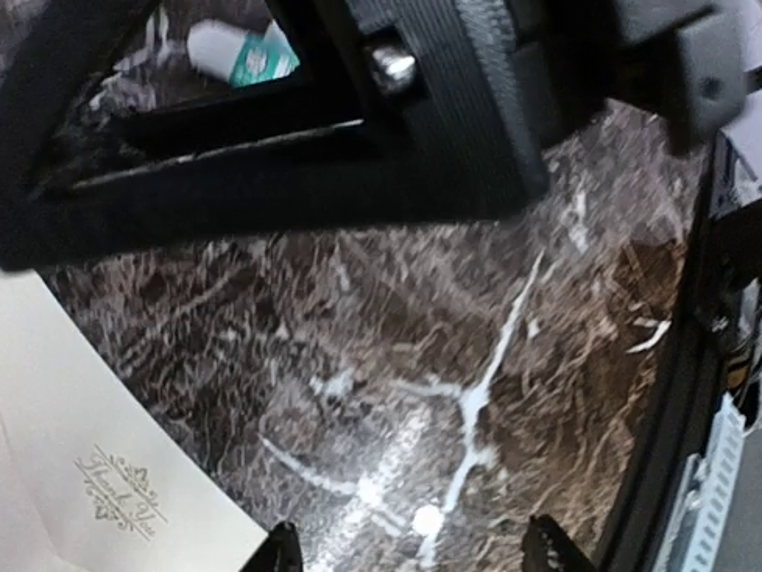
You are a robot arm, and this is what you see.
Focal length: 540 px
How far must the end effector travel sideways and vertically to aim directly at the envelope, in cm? left 11.4, down 4.9
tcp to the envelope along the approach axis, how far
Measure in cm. 3.0
